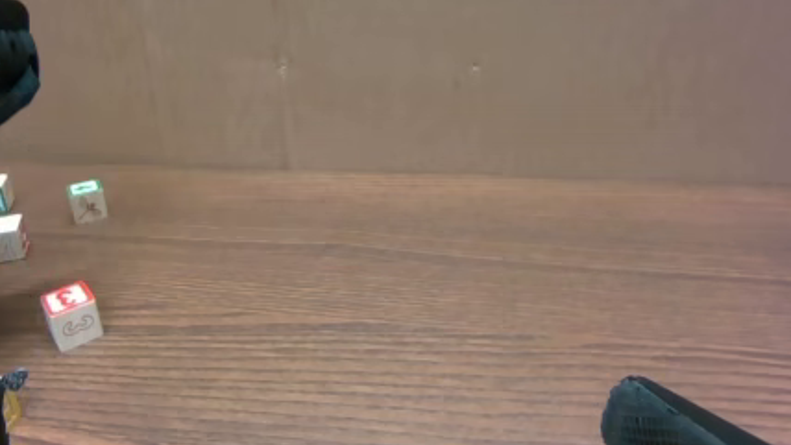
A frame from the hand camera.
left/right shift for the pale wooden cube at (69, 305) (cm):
16.7 left
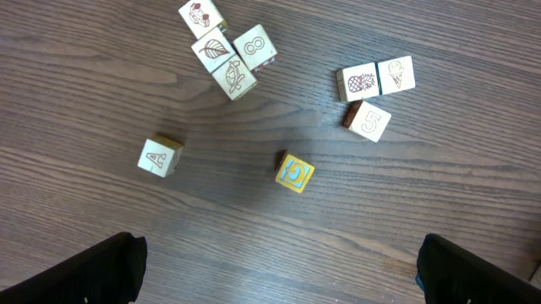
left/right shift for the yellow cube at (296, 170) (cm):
2.4 right
